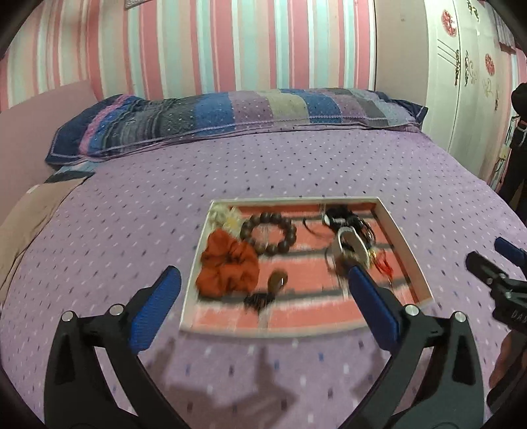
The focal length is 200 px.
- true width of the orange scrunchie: 8.3 centimeters
